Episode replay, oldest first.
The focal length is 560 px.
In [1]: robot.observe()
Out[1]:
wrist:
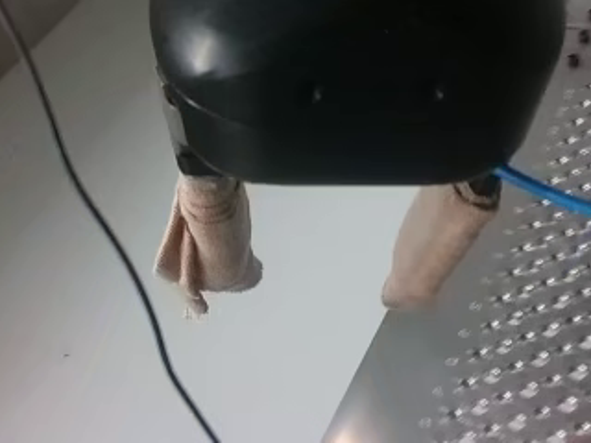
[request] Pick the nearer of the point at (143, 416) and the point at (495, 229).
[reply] The point at (495, 229)
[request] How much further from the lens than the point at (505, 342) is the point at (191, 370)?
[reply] 783 mm
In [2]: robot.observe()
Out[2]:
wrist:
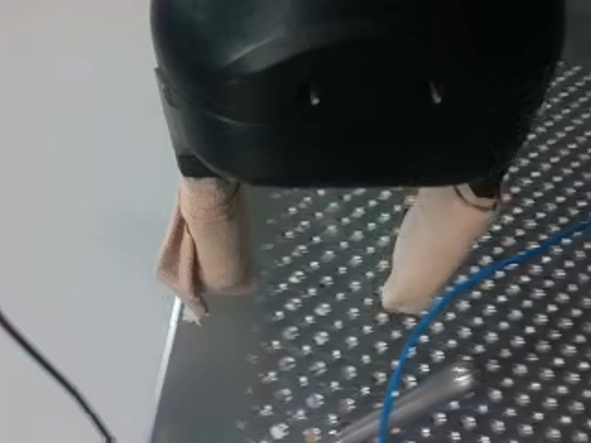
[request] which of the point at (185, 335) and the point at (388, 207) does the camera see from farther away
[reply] The point at (388, 207)
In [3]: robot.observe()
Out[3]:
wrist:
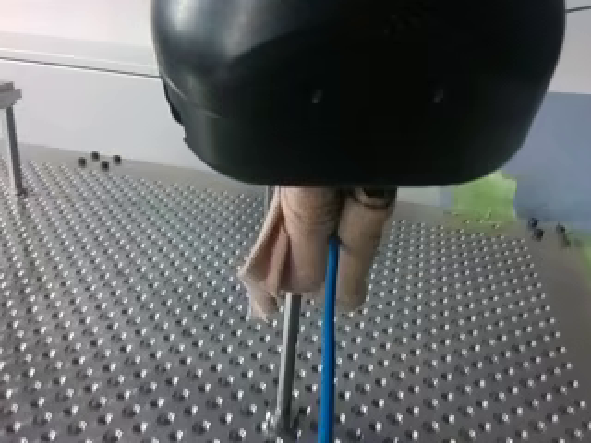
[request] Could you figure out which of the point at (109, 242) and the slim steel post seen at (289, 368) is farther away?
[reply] The point at (109, 242)
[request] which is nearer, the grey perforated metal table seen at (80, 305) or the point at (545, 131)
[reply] The grey perforated metal table seen at (80, 305)
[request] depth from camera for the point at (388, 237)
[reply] 560 mm
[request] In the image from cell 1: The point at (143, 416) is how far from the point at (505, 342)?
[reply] 982 mm
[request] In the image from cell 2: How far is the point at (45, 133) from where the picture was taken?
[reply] 391 mm
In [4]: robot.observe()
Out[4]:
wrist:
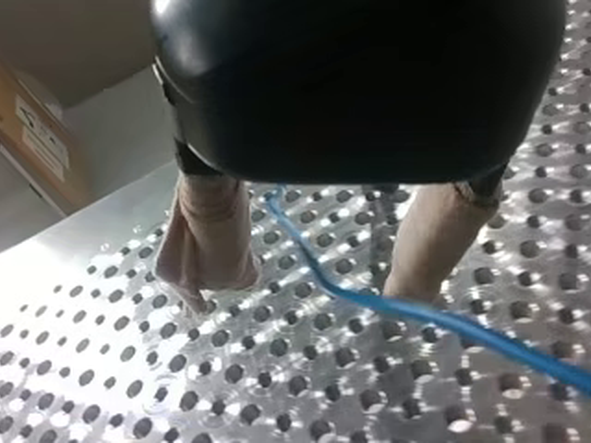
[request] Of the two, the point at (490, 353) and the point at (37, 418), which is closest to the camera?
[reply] The point at (490, 353)
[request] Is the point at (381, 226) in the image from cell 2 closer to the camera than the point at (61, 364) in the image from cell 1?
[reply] Yep
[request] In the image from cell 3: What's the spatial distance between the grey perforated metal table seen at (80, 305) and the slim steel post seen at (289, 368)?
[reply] 183 mm
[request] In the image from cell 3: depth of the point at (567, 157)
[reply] 804 mm
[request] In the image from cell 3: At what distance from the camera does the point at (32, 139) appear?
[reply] 1218 mm
